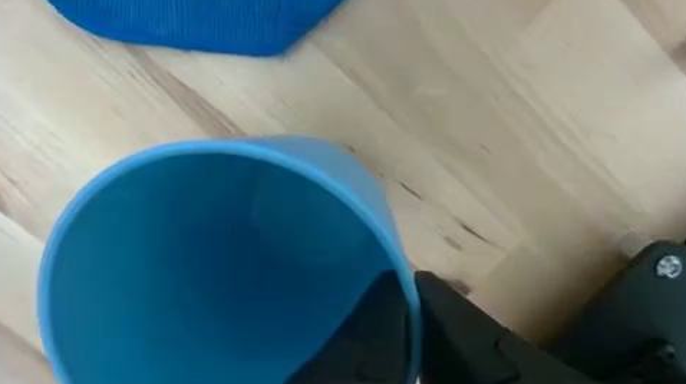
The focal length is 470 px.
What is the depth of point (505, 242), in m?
0.20
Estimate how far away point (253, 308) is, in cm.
15.3
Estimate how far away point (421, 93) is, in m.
0.18
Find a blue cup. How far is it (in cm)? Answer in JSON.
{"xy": [223, 244], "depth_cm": 16.2}
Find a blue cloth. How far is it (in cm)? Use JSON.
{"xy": [236, 0], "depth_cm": 16.7}
